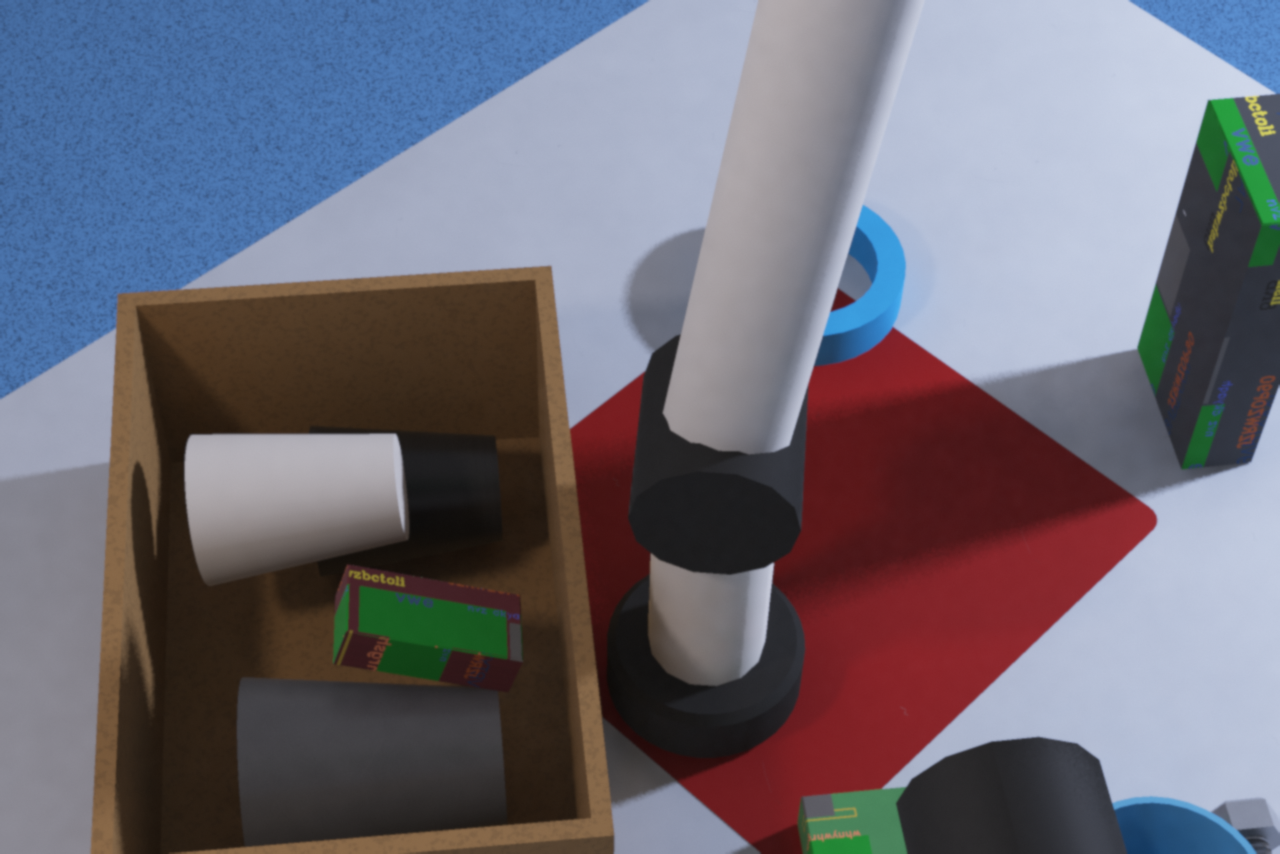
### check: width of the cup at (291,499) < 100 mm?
Yes.

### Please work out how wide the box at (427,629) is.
42 mm.

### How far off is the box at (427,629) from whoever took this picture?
969 mm.

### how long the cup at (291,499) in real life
94 mm.

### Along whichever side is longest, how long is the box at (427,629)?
79 mm.

